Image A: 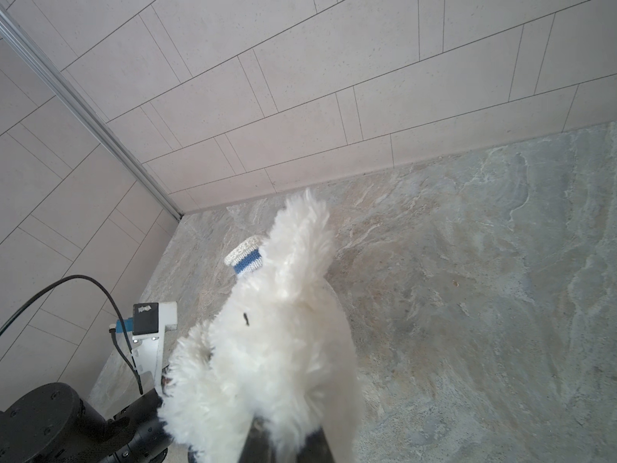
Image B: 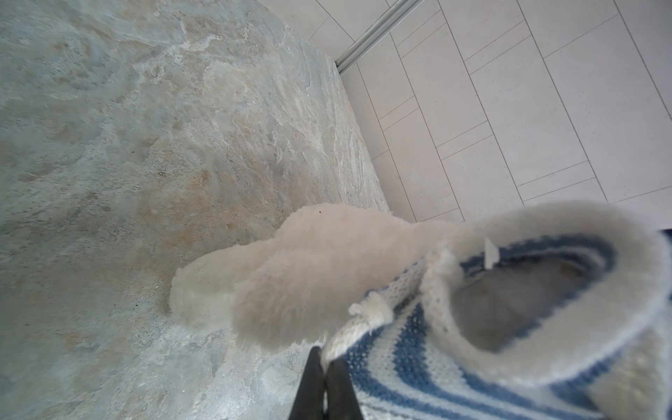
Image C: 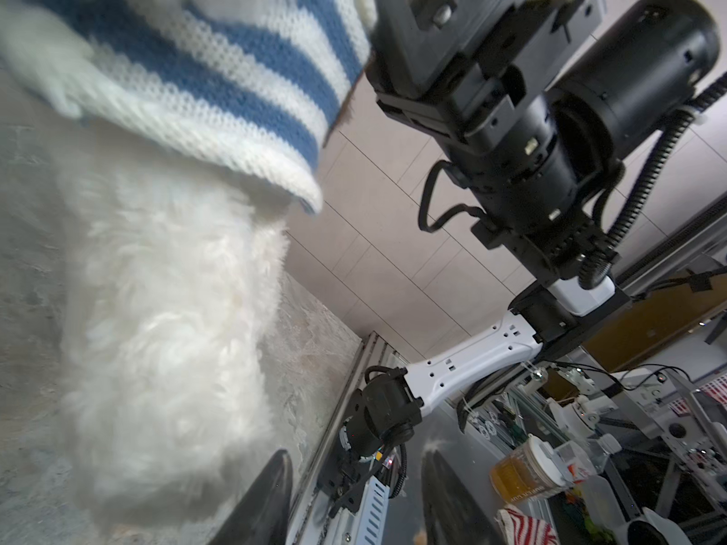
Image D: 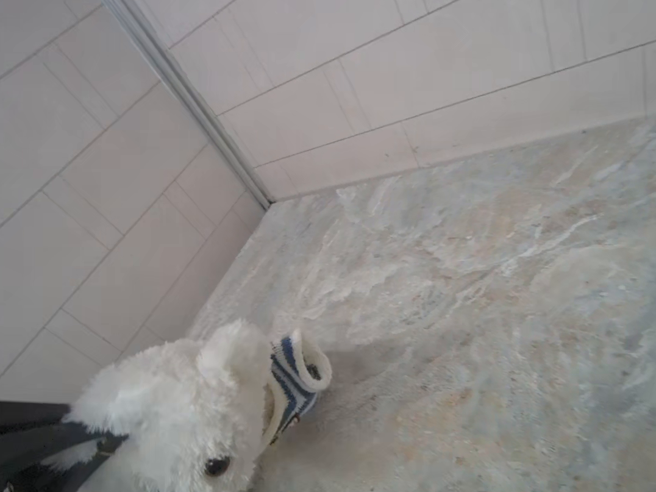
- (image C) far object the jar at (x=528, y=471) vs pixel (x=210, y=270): the jar at (x=528, y=471)
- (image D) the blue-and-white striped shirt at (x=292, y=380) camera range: 35cm
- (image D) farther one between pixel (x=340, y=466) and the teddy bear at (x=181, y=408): pixel (x=340, y=466)
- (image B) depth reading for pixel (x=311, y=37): 66cm
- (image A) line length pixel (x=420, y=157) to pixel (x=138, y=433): 71cm
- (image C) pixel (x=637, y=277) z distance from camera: 59cm
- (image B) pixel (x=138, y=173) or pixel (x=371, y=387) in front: pixel (x=371, y=387)
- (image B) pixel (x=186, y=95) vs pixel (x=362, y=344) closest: pixel (x=362, y=344)
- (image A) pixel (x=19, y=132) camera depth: 54cm
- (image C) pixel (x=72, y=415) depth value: 7cm
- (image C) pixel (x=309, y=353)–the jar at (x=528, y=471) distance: 50cm
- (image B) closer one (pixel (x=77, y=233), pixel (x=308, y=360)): pixel (x=308, y=360)
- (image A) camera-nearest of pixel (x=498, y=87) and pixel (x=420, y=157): pixel (x=498, y=87)
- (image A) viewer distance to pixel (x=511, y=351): 37cm
